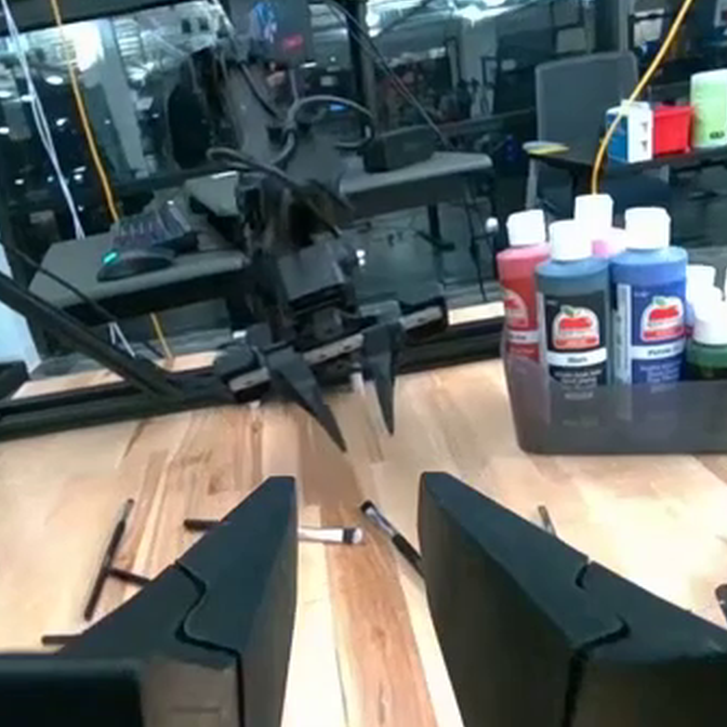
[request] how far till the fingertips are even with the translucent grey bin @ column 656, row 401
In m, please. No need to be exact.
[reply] Roughly 0.35 m.
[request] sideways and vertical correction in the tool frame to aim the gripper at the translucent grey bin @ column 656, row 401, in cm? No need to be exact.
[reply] 23 cm right, 13 cm down.
